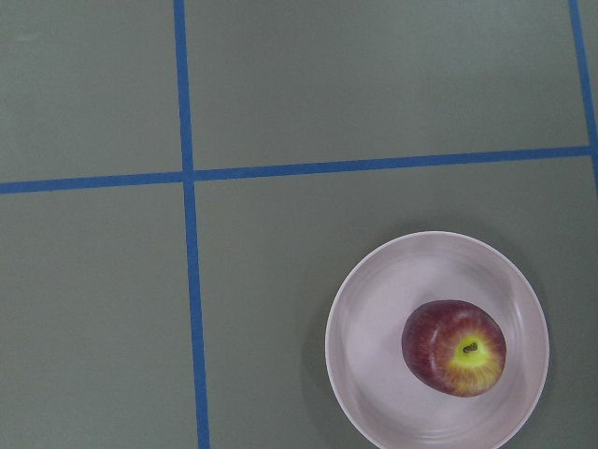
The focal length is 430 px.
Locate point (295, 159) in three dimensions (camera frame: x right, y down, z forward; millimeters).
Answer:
(-3, -64, 417)

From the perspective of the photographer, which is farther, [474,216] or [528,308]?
[474,216]

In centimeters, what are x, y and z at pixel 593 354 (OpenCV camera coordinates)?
(28.2, 12.2, 41.3)

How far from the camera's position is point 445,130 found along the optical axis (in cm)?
42.9

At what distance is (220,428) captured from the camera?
389 millimetres

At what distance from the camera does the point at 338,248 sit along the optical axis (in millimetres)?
411

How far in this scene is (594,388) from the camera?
410 millimetres

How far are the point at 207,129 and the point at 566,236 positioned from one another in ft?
1.195

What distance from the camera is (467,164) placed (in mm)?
427

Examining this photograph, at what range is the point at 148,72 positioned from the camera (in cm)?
41.8

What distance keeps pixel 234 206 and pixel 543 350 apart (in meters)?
0.311

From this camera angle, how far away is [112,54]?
1.370ft

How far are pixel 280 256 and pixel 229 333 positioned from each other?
8.4 cm

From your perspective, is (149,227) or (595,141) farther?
(595,141)

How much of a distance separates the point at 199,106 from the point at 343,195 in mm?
163

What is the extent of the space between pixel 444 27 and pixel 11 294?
487mm

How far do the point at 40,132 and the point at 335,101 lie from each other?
0.281 metres

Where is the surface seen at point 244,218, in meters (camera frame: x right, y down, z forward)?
(-0.052, -0.007, 0.409)

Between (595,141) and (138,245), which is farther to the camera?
(595,141)

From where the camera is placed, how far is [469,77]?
43.6cm

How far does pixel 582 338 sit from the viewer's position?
41.4cm
